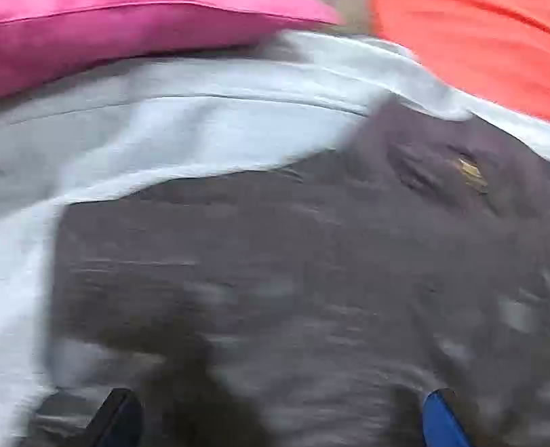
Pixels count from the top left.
please estimate depth for the spot at (180, 341) Answer: ~0.146 meters
Depth of the spot at (441, 275) from the viewer? Answer: ~0.180 meters
does the spot at (236, 169) exceed 0.6 meters in distance from the camera Answer: Nope
Any idea how far the spot at (302, 154) is from the spot at (309, 258)? Answer: ~0.145 meters
Say how far the spot at (212, 342) is from the spot at (180, 341). Answer: ~0.012 meters
Which is farther from the spot the photo was taken from, the spot at (212, 342) or the spot at (204, 47)? Answer: The spot at (204, 47)
Is the spot at (302, 154) farther from the camera than the spot at (309, 258)? Answer: Yep
